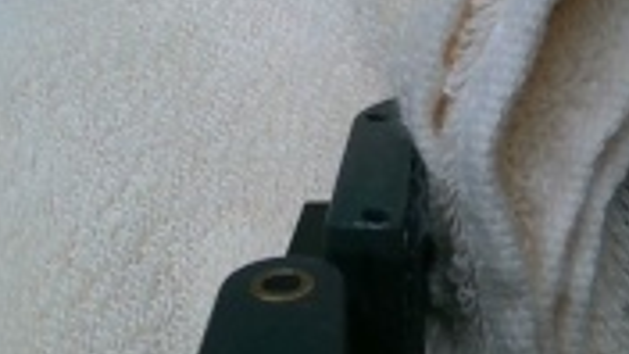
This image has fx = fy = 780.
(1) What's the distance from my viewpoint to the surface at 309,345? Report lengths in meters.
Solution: Its depth is about 0.063 m.
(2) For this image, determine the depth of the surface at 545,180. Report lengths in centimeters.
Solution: I'd say 7.5 cm.
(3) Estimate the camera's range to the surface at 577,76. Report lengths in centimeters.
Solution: Maybe 7.4 cm.
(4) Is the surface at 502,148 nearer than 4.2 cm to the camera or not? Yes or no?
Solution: no
